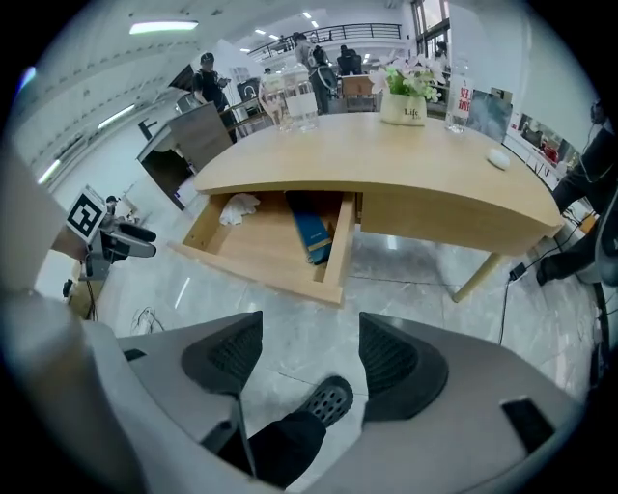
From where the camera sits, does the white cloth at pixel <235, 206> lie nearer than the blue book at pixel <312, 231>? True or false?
false

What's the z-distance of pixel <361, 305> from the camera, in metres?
~0.487 m

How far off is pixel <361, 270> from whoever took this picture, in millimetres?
~562 mm

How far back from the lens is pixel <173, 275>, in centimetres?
~78.4 cm

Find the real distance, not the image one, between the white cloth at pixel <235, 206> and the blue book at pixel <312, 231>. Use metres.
~0.232 m

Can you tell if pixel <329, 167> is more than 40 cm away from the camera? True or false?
false

